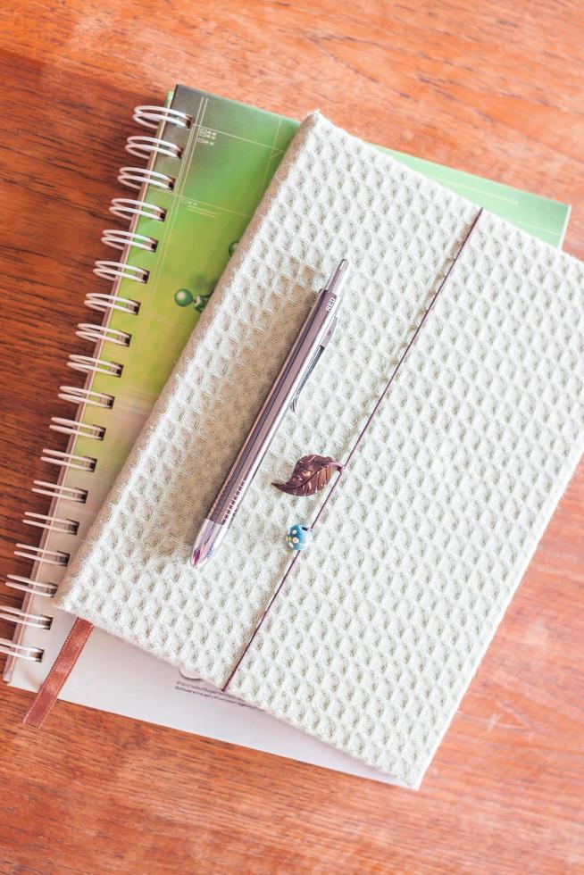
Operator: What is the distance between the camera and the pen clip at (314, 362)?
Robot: Approximately 46.3 cm
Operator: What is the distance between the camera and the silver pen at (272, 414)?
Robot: Approximately 45.4 cm
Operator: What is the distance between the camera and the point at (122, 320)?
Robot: Approximately 47.1 cm
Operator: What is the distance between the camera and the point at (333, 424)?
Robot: Approximately 46.7 cm
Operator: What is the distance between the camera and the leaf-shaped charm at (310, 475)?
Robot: Approximately 45.7 cm
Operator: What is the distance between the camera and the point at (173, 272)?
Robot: Approximately 47.2 cm
